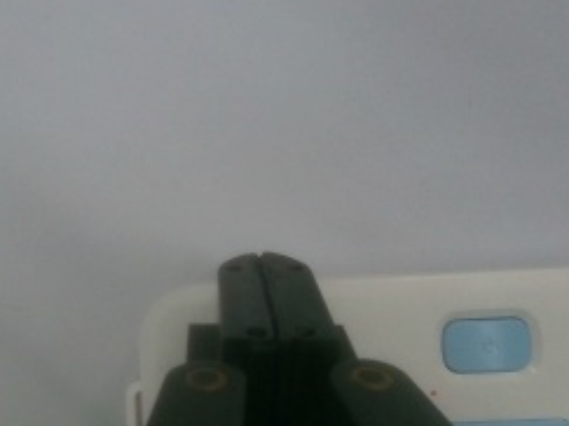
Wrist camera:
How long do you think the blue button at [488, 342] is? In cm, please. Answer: about 1.9 cm
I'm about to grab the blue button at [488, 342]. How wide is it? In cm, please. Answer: about 1.1 cm
